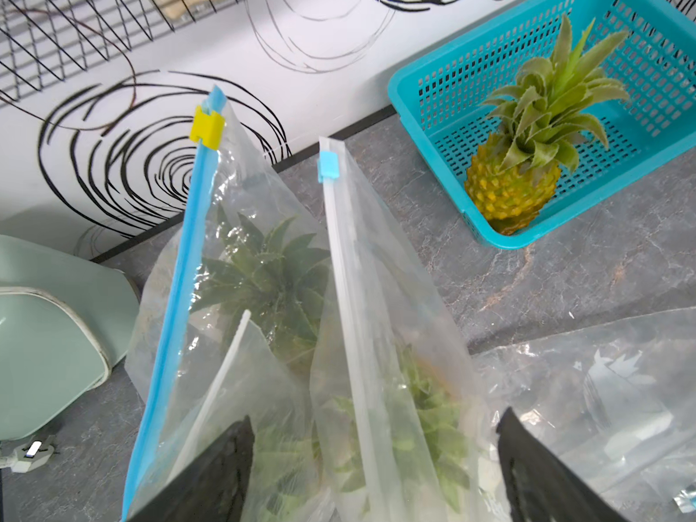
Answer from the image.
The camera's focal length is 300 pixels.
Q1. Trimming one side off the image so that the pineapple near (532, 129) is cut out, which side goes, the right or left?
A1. right

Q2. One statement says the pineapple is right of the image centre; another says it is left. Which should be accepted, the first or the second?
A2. the first

